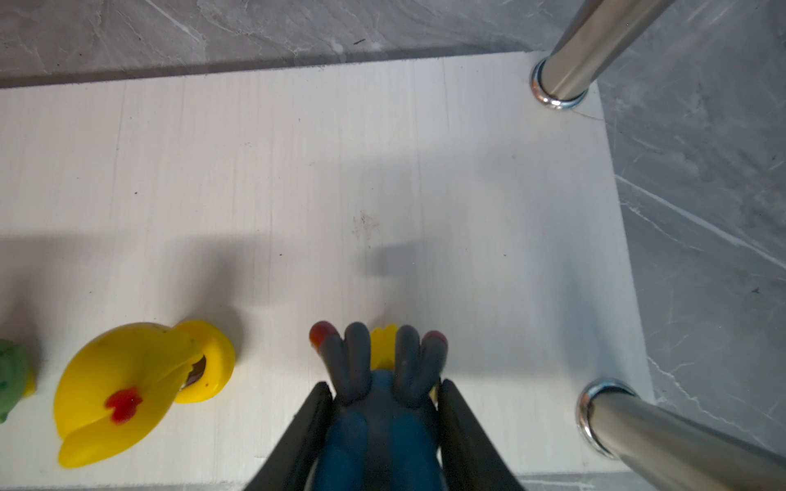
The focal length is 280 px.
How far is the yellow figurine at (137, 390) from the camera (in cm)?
10.0
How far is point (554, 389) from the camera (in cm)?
12.7
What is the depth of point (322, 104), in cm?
15.4
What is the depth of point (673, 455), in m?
0.092
